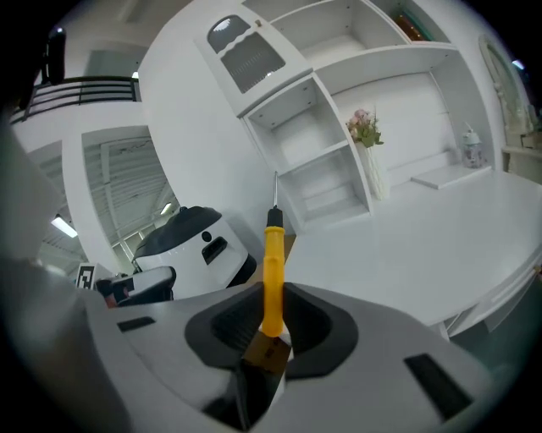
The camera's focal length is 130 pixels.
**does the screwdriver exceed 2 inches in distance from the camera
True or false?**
True.

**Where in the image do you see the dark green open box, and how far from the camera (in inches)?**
No dark green open box in this image.

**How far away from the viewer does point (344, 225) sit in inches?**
16.1

